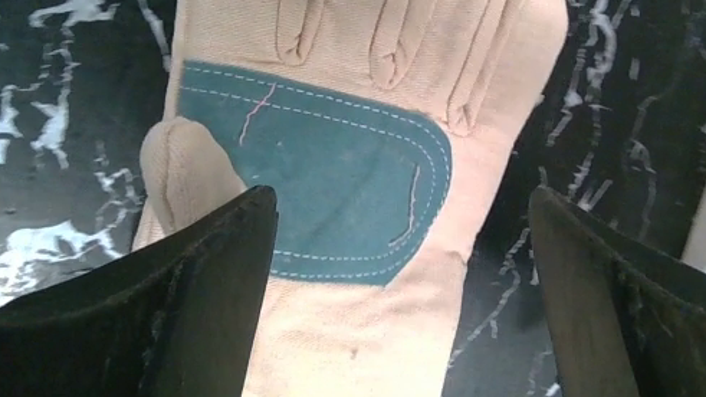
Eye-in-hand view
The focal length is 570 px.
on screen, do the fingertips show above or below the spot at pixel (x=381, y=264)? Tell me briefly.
The fingertips appear above the spot at pixel (x=381, y=264) in the frame.
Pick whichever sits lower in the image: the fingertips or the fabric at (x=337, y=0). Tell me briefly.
In the image, the fingertips appear lower than the fabric at (x=337, y=0).
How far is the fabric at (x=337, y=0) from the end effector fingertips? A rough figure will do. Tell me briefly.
7 centimetres.
